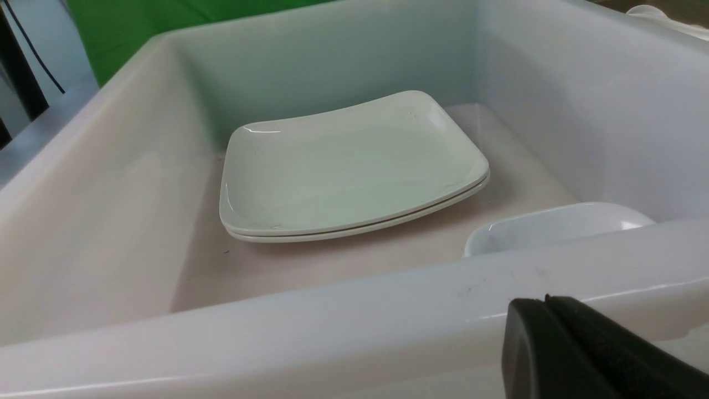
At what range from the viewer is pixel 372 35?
0.570 meters

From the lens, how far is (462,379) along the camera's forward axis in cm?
15.6

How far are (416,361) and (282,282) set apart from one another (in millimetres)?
246

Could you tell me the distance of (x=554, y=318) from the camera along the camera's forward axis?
0.103 metres

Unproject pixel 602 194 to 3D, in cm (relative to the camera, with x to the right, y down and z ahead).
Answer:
(18.1, -0.8, 37.0)

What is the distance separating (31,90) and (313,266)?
2.462 feet

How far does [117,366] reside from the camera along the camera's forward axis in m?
0.149

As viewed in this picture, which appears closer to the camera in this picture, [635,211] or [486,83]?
[635,211]

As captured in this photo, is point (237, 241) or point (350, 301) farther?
point (237, 241)

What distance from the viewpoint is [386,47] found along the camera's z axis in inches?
22.72

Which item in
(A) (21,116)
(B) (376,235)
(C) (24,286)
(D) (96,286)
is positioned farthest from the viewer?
(A) (21,116)

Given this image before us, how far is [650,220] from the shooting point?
31.3 cm

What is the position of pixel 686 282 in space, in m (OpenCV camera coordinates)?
(0.098, 0.023, 0.150)

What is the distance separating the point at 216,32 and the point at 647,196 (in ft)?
1.490

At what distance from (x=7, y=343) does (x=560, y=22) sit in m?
0.420

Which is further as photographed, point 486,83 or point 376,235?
point 486,83

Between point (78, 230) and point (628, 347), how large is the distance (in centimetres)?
29.6

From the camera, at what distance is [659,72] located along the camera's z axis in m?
0.297

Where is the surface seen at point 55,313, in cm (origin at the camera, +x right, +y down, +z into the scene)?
(-15.7, 5.6, 26.2)

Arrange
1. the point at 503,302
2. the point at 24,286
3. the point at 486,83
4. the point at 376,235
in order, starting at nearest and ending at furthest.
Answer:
the point at 503,302 → the point at 24,286 → the point at 376,235 → the point at 486,83

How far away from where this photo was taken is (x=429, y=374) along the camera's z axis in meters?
0.153

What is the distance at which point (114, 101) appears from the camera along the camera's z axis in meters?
0.372

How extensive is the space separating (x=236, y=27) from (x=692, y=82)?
1.455 feet
